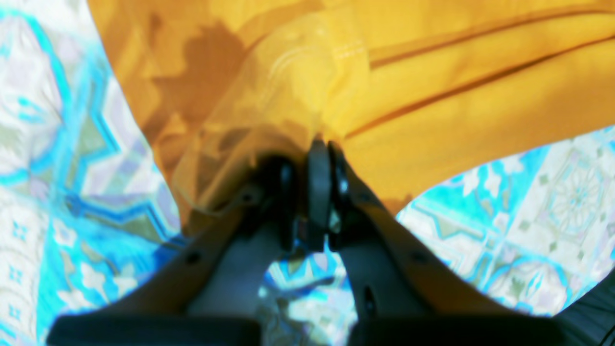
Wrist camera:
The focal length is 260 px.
Is pixel (522,185) further away from the camera than the T-shirt at pixel (336,105)?

Yes.

Is pixel (463,239) further away from the camera than pixel (138,123)?

Yes.

Is pixel (339,284) further away from the camera than pixel (421,120)?

Yes.

Is pixel (381,280) further away from the camera than pixel (327,309)?

No.

How far is the T-shirt at pixel (336,105) located from pixel (381,280)? In inches, please.

3.2 in.

Can you measure pixel (463,239) to pixel (421,120)? In inches, please.

3.5 in.

What's the distance between pixel (339,284) and pixel (138,123)? In inches, please.

5.8 in.

